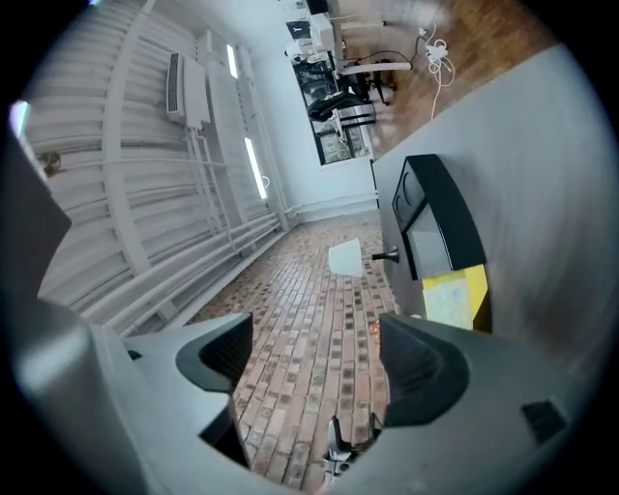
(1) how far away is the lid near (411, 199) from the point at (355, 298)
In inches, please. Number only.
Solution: 30.4
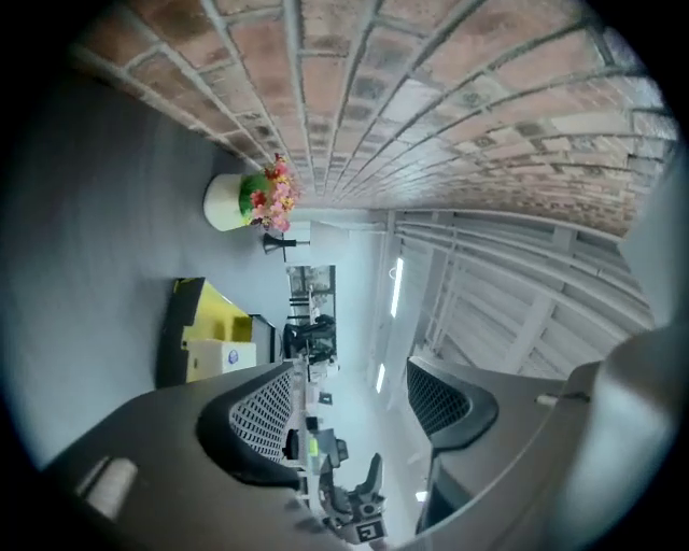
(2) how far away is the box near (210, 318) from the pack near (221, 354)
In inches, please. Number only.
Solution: 4.9
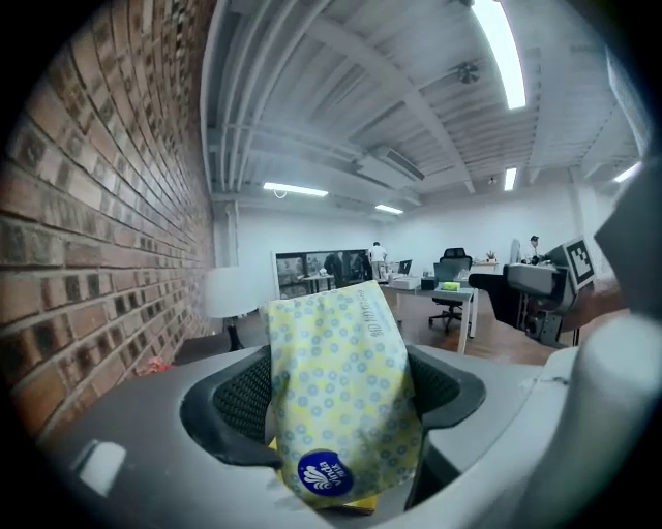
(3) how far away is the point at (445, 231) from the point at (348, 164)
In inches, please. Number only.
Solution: 133.5
